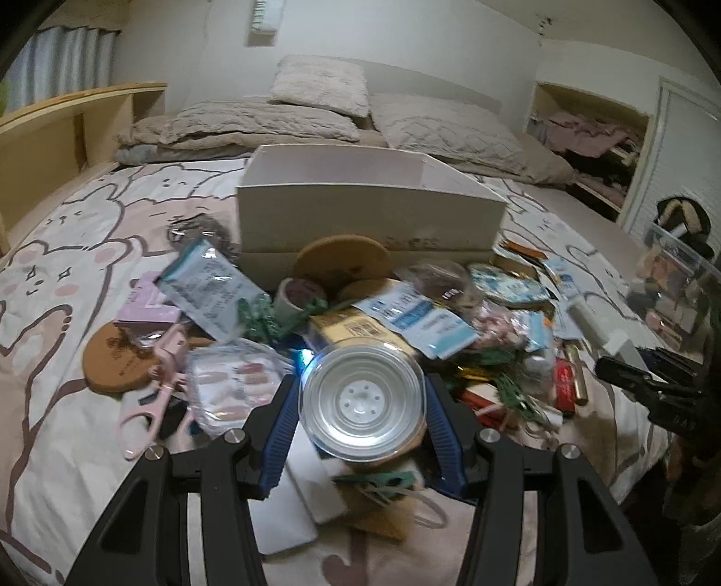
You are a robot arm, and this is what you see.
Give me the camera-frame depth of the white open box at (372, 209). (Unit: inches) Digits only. 10.8
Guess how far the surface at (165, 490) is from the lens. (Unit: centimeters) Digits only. 4.7
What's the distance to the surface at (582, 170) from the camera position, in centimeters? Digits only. 107.4
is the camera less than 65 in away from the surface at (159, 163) Yes
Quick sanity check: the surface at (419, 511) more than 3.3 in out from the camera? Yes
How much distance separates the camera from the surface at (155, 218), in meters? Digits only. 0.415
